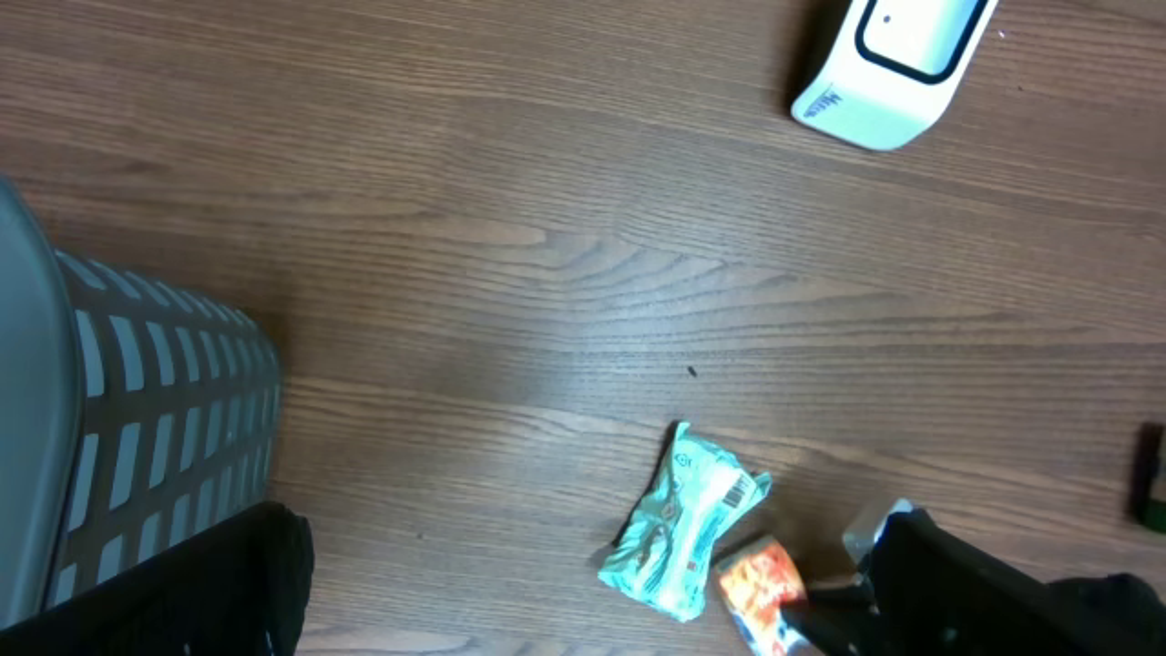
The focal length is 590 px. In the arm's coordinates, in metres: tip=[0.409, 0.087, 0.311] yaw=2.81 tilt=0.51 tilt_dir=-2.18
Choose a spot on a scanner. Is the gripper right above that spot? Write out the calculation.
Scanner: at (893, 64)
Where the gripper would land: (516, 392)
Error right in the picture ≈ 0.233 m
Error up in the picture ≈ 0.214 m
Picture right, in the arm's axes = (cos(yaw), sin(yaw)) = (cos(2.81), sin(2.81)) = (-0.946, 0.326)
Picture up, in the arm's axes = (-sin(yaw), cos(yaw)) = (-0.326, -0.946)
Move = error right · picture right + error up · picture up = 0.233 · (-0.946, 0.326) + 0.214 · (-0.326, -0.946) = (-0.290, -0.126) m
Target = tip + move = (0.409, 0.087) + (-0.290, -0.126) = (0.119, -0.039) m
Distance to move = √((-0.290)² + (-0.126)²) = 0.316 m
Lined up (within 0.02 m)? 0.316 ≥ 0.02, so no
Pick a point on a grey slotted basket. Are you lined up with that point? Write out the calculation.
Grey slotted basket: at (128, 420)
Where the gripper would land: (516, 392)
Error right in the picture ≈ -0.128 m
Error up in the picture ≈ 0.007 m, after correcting for the viewing angle (in raw pixels, the point is below the landing spot)
Picture right, in the arm's axes = (cos(yaw), sin(yaw)) = (cos(2.81), sin(2.81)) = (-0.946, 0.326)
Picture up, in the arm's axes = (-sin(yaw), cos(yaw)) = (-0.326, -0.946)
Move = error right · picture right + error up · picture up = -0.128 · (-0.946, 0.326) + 0.007 · (-0.326, -0.946) = (0.119, -0.048) m
Target = tip + move = (0.409, 0.087) + (0.119, -0.048) = (0.528, 0.039) m
Distance to move = √(0.119² + (-0.048)²) = 0.128 m
Lined up (within 0.02 m)? 0.128 ≥ 0.02, so no
